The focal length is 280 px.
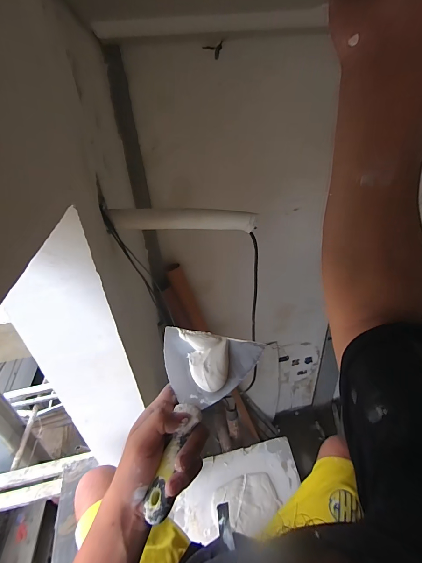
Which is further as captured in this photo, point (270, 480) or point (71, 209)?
point (270, 480)

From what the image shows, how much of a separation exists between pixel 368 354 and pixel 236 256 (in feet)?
5.30

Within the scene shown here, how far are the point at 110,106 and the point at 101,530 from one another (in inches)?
53.88

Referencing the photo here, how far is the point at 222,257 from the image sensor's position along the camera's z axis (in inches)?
74.59

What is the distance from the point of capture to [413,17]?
0.17 meters

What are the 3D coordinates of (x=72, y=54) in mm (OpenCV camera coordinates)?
(-297, -485, 601)

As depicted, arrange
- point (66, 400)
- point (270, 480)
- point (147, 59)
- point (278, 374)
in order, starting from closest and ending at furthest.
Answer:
point (66, 400), point (270, 480), point (147, 59), point (278, 374)

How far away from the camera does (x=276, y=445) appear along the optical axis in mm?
1063

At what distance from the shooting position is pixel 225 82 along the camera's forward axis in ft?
4.24

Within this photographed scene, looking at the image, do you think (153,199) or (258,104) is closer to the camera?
(258,104)

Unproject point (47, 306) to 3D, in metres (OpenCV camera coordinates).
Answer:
(-0.306, 0.047, 0.527)

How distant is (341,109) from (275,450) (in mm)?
1142

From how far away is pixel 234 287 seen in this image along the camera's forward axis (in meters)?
1.89

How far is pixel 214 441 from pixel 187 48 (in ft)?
5.45

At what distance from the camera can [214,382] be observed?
1.094 ft

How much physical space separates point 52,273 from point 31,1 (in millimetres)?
415

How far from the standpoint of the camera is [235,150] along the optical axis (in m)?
1.47

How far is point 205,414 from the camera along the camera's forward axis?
1183mm

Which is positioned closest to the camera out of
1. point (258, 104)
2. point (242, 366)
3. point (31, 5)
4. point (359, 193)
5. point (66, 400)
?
point (359, 193)

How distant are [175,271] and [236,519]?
1178 mm

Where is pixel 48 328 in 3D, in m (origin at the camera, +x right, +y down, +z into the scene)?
(-0.322, 0.093, 0.556)

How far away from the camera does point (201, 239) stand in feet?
6.15

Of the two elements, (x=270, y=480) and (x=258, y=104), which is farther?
(x=258, y=104)
